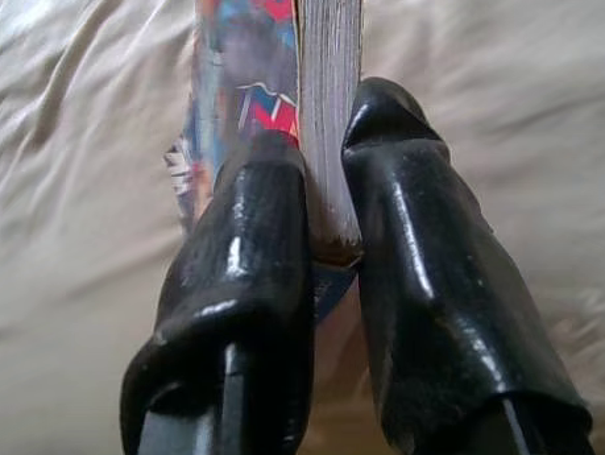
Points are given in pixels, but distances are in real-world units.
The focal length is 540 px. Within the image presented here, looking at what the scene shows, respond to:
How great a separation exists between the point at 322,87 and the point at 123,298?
0.878ft

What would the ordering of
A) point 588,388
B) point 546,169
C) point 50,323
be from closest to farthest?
1. point 588,388
2. point 546,169
3. point 50,323

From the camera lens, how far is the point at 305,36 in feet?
0.27

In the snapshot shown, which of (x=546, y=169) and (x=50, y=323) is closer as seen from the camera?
(x=546, y=169)

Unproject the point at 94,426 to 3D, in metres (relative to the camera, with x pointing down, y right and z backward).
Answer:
(0.112, -0.117, -0.302)

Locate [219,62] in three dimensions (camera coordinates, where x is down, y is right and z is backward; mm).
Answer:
(-55, -28, -175)

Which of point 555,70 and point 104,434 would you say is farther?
point 104,434

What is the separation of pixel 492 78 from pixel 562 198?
0.220 feet

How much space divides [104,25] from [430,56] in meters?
0.28

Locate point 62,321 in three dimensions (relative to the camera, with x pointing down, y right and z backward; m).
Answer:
(0.059, -0.152, -0.337)

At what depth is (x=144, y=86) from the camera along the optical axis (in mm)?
364

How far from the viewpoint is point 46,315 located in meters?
0.34

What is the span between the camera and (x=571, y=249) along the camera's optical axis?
0.664 ft

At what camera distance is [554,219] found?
0.21 metres

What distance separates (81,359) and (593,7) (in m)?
0.33

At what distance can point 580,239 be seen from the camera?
201 mm

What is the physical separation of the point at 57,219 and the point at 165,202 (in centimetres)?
9.9

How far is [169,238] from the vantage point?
31.2 cm

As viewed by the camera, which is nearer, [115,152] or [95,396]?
[95,396]

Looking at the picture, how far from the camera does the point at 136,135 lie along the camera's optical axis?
13.91 inches

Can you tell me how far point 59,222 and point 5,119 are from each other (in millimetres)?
139

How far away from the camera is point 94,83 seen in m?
0.40

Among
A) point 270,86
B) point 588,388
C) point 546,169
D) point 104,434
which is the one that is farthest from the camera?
point 104,434
